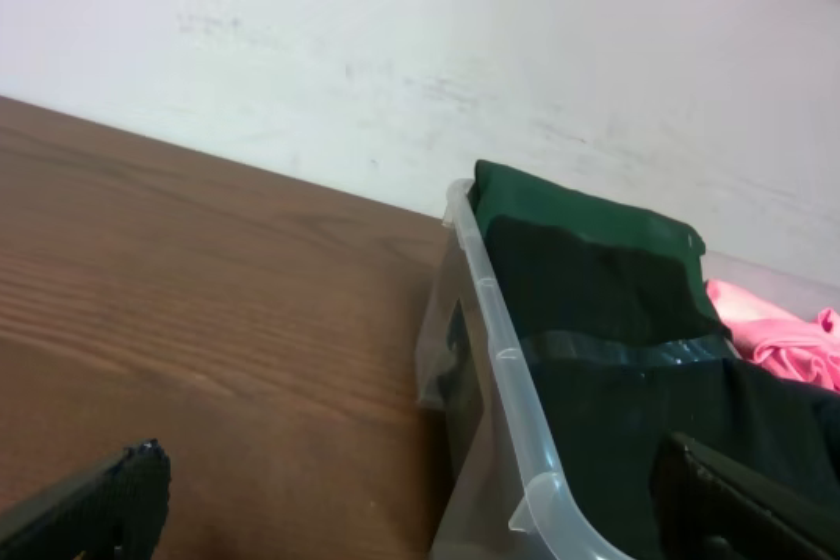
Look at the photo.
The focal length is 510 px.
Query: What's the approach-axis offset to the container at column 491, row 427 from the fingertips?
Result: 7.7 cm.
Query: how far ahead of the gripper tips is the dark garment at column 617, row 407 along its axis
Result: 8.0 cm.
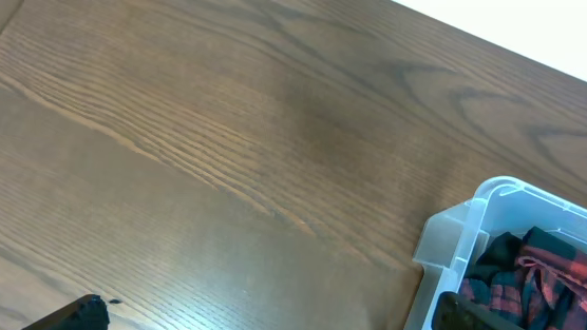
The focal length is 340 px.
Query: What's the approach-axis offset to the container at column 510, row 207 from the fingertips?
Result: 21.9 cm.
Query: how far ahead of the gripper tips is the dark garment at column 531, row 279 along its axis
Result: 19.1 cm.
